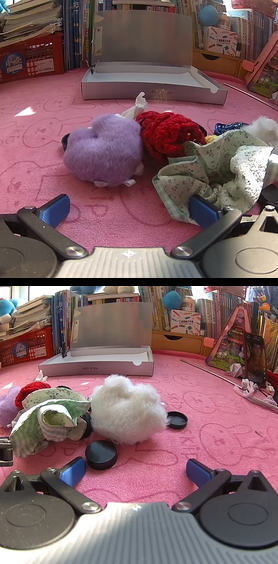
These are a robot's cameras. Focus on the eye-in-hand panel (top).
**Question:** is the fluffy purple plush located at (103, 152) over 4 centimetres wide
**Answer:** yes

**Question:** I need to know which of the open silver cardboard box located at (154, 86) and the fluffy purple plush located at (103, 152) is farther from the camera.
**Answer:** the open silver cardboard box

